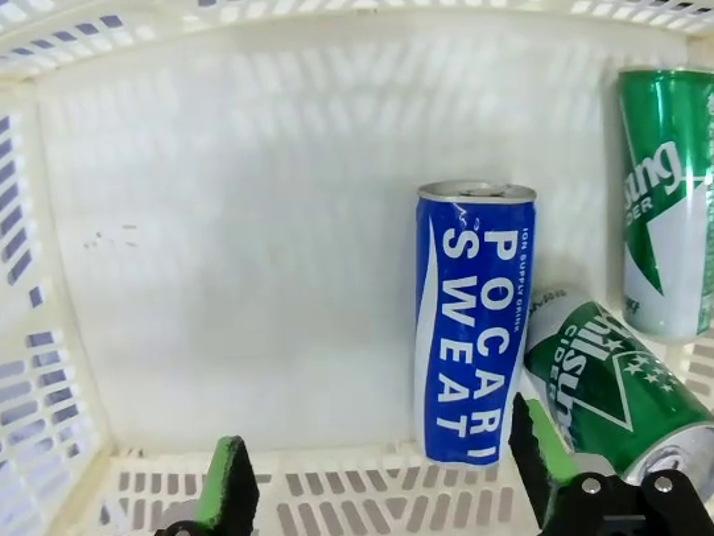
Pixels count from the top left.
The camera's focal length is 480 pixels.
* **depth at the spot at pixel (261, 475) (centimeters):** 25.2
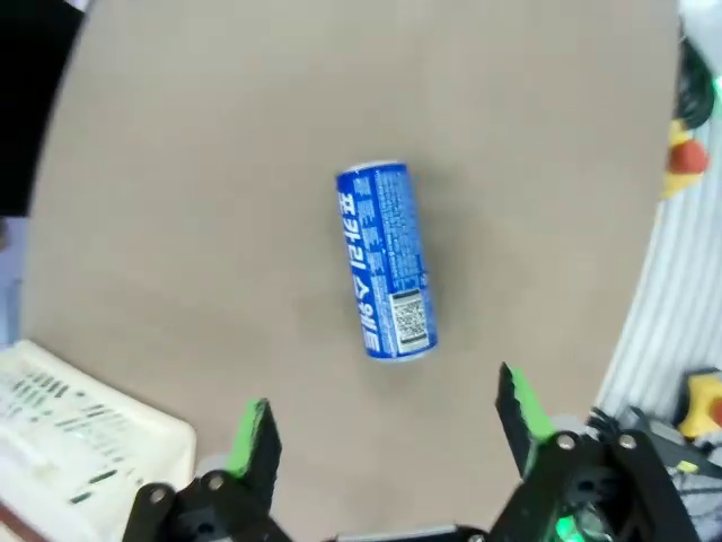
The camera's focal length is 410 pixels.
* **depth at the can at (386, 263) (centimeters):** 26.2
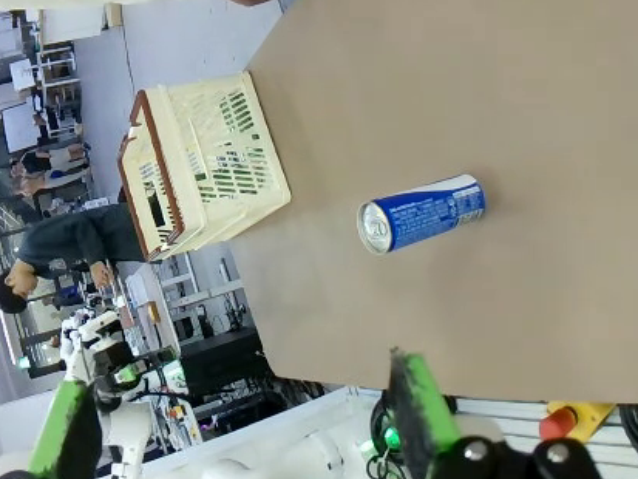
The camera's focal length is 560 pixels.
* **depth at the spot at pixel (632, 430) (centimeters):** 55.7
